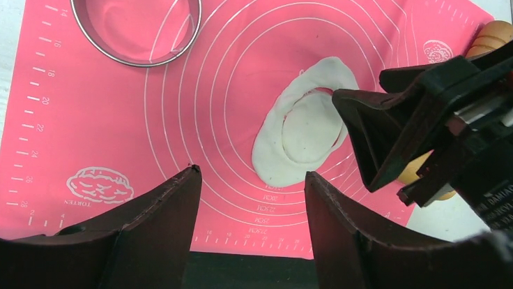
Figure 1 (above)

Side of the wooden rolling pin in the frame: right.
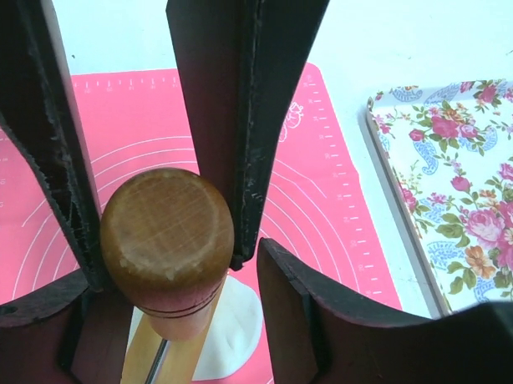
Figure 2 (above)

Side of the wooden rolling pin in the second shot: left.
